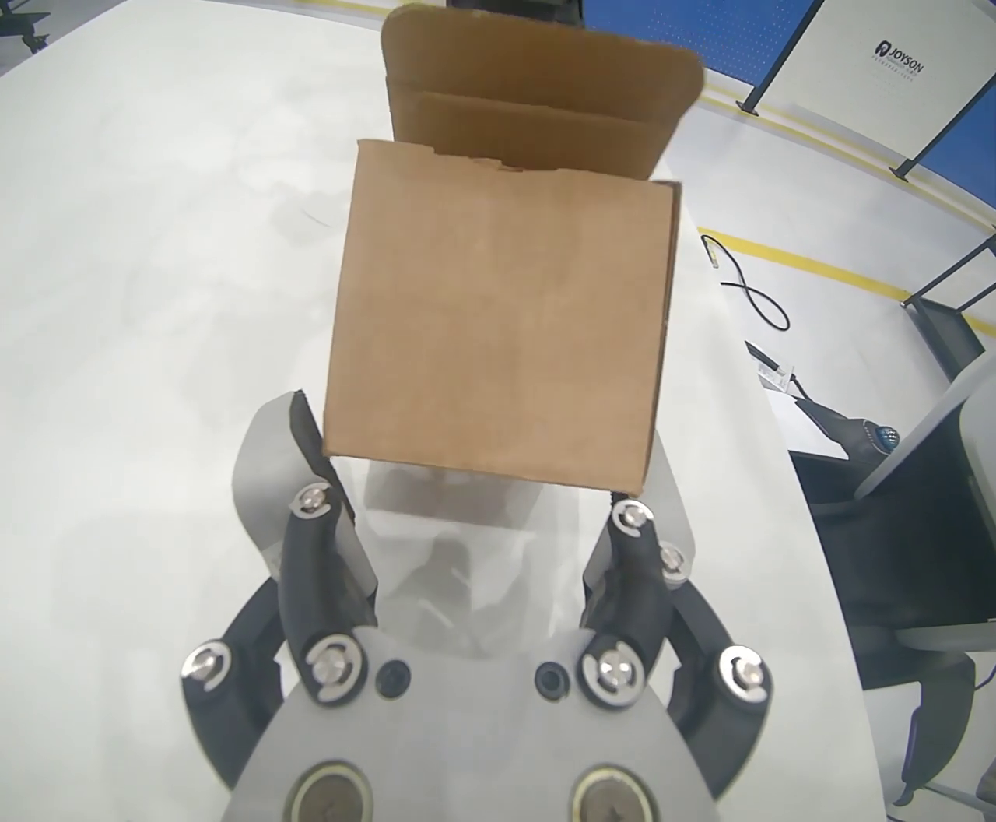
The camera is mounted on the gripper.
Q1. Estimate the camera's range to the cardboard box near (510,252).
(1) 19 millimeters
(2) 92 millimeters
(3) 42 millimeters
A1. (2)

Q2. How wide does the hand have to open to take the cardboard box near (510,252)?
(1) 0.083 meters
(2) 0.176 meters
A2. (1)

